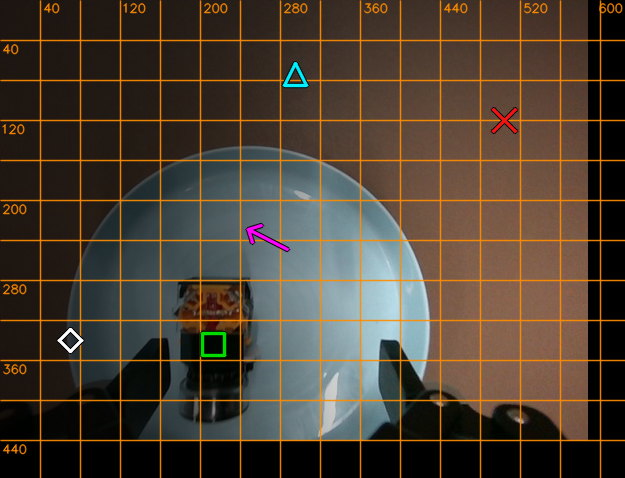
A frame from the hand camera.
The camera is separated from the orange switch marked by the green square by 0.17m.
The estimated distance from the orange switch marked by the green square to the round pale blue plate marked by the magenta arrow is 0.06m.
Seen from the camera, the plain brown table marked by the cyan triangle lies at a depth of 0.21m.
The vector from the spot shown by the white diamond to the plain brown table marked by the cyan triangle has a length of 0.19m.
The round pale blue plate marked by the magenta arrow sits 0.20m from the camera.
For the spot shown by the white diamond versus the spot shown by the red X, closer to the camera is the spot shown by the white diamond.
